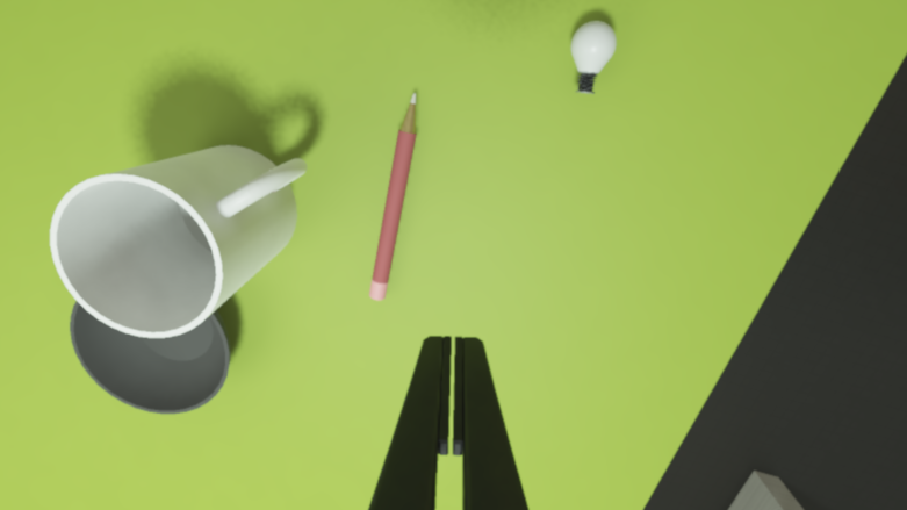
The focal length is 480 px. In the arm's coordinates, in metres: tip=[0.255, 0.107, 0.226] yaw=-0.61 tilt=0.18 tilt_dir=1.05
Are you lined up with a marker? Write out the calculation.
Marker: pixel (394, 203)
Spot straight below the gripper: (462, 180)
Error right in the image ≈ -0.046 m
Error up in the image ≈ -0.015 m
Image right, in the arm's axes = (cos(yaw), sin(yaw)) = (cos(-0.61), sin(-0.61)) = (0.820, -0.573)
Image up, in the arm's axes = (-sin(yaw), cos(yaw)) = (0.573, 0.820)
Move = error right × image right + error up × image up = -0.046 × (0.820, -0.573) + (-0.015) × (0.573, 0.820) = (-0.046, 0.014) m
New position = tip + move = (0.255, 0.107) + (-0.046, 0.014) = (0.209, 0.121) m
Distance to move = √((-0.046)² + 0.014²) = 0.048 m
Lined up (within 0.02 m)? 0.048 ≥ 0.02, so no
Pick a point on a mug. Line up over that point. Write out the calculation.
Mug: pixel (162, 246)
Spot straight below the gripper: (462, 180)
Error right in the image ≈ -0.195 m
Error up in the image ≈ -0.042 m
Image right, in the arm's axes = (cos(yaw), sin(yaw)) = (cos(-0.61), sin(-0.61)) = (0.820, -0.573)
Image up, in the arm's axes = (-sin(yaw), cos(yaw)) = (0.573, 0.820)
Move = error right × image right + error up × image up = -0.195 × (0.820, -0.573) + (-0.042) × (0.573, 0.820) = (-0.184, 0.077) m
New position = tip + move = (0.255, 0.107) + (-0.184, 0.077) = (0.071, 0.184) m
Distance to move = √((-0.184)² + 0.077²) = 0.199 m
Lined up before the move (within 0.02 m)? 0.199 ≥ 0.02, so no
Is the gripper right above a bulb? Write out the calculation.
Bulb: pixel (591, 52)
Spot straight below the gripper: (462, 180)
Error right in the image ≈ 0.071 m
Error up in the image ≈ 0.079 m
Image right, in the arm's axes = (cos(yaw), sin(yaw)) = (cos(-0.61), sin(-0.61)) = (0.820, -0.573)
Image up, in the arm's axes = (-sin(yaw), cos(yaw)) = (0.573, 0.820)
Move = error right × image right + error up × image up = 0.071 × (0.820, -0.573) + 0.079 × (0.573, 0.820) = (0.103, 0.024) m
New position = tip + move = (0.255, 0.107) + (0.103, 0.024) = (0.358, 0.131) m
Distance to move = √(0.103² + 0.024²) = 0.106 m
Lined up (within 0.02 m)? 0.106 ≥ 0.02, so no
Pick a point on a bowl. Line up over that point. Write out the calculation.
Bowl: pixel (153, 363)
Spot straight below the gripper: (462, 180)
Error right in the image ≈ -0.240 m
Error up in the image ≈ -0.151 m
Image right, in the arm's axes = (cos(yaw), sin(yaw)) = (cos(-0.61), sin(-0.61)) = (0.820, -0.573)
Image up, in the arm's axes = (-sin(yaw), cos(yaw)) = (0.573, 0.820)
Move = error right × image right + error up × image up = -0.240 × (0.820, -0.573) + (-0.151) × (0.573, 0.820) = (-0.283, 0.014) m
New position = tip + move = (0.255, 0.107) + (-0.283, 0.014) = (-0.028, 0.121) m
Distance to move = √((-0.283)² + 0.014²) = 0.283 m
Lined up before the move (within 0.02 m)? 0.283 ≥ 0.02, so no
